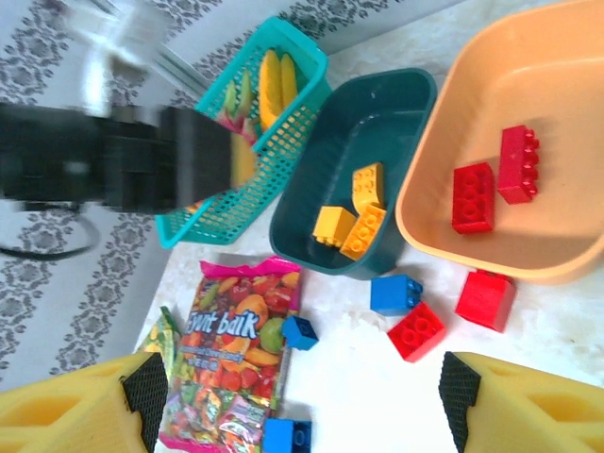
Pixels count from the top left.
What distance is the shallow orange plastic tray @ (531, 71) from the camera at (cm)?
About 37.2 cm.
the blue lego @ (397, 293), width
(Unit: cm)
About 4.8 cm.
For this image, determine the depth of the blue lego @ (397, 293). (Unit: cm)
The depth is 35.0 cm.
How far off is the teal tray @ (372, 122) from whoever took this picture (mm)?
About 501 mm from the camera.
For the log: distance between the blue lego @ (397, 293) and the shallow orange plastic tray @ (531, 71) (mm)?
263 mm or so.
